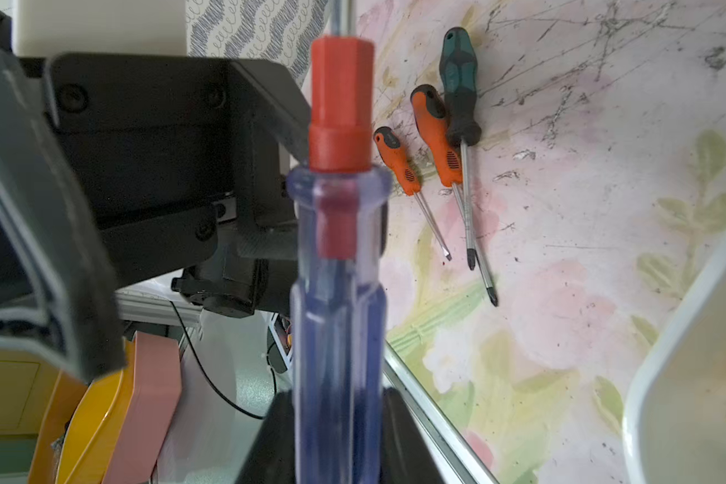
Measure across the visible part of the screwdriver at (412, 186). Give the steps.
True size ≈ 12.8 cm
Opposite edges: (378, 128), (442, 235)
Size in pixels = √((442 - 378)² + (235 - 128)²) = 125 px
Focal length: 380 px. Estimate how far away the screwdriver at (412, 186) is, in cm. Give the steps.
Depth = focal length × true size / size in pixels = 380 × 12.8 / 125 = 38.9 cm
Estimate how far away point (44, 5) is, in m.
0.107
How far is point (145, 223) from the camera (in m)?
0.121
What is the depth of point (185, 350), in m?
0.771
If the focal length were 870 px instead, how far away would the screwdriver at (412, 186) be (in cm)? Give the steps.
Depth = focal length × true size / size in pixels = 870 × 12.8 / 125 = 89.1 cm
